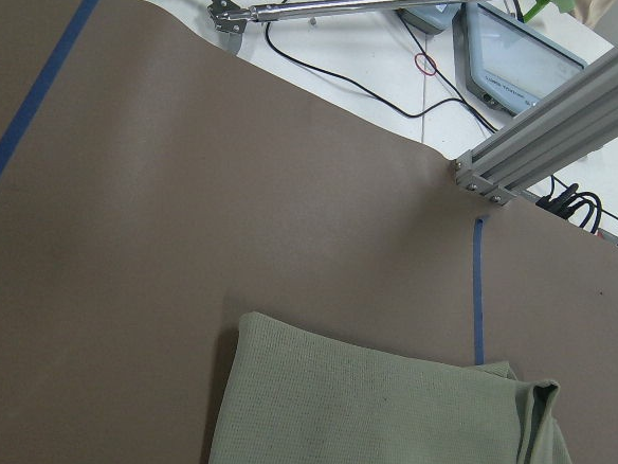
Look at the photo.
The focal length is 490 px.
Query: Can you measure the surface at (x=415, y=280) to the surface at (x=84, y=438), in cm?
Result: ~28.0 centimeters
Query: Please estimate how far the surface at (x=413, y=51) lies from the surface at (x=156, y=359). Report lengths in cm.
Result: ~62.9 centimeters
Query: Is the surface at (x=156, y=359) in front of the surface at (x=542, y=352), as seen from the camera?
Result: Yep
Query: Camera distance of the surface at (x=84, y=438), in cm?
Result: ~27.1 centimeters
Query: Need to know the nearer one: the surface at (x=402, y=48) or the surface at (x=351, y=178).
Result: The surface at (x=351, y=178)
